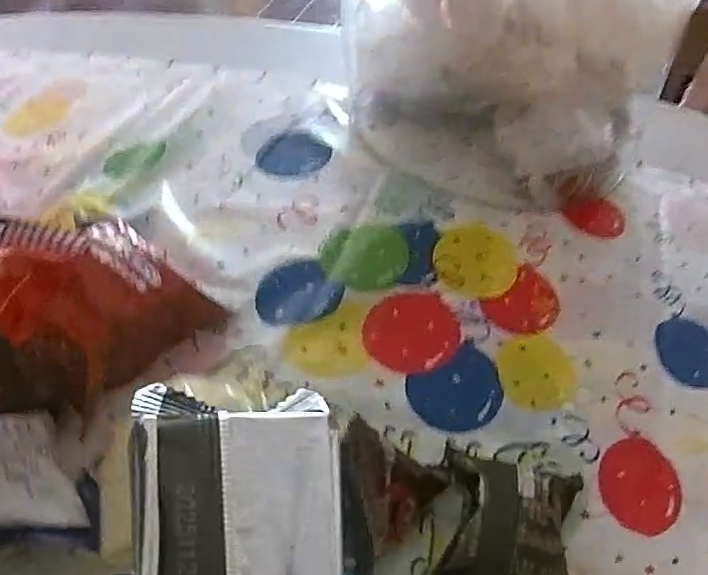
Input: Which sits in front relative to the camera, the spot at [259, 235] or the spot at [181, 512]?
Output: the spot at [181, 512]
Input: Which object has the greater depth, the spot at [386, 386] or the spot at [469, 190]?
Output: the spot at [469, 190]
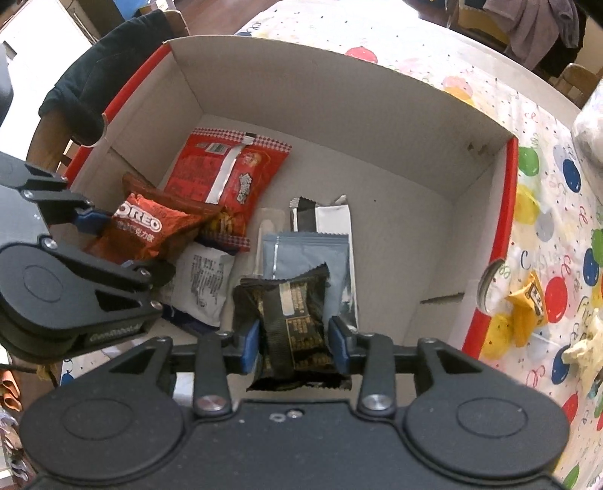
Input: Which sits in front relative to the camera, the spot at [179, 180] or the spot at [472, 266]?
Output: the spot at [472, 266]
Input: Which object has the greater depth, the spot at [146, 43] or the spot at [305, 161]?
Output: the spot at [146, 43]
